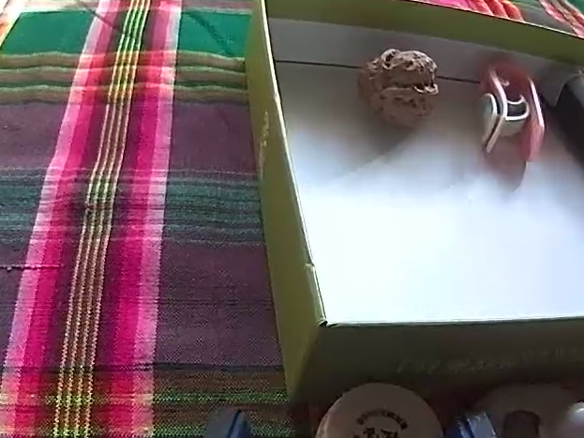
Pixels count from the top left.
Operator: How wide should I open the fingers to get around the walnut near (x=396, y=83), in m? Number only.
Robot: 0.028
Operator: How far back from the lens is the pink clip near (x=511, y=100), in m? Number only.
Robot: 0.216
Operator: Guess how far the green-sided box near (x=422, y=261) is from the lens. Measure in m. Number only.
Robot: 0.172
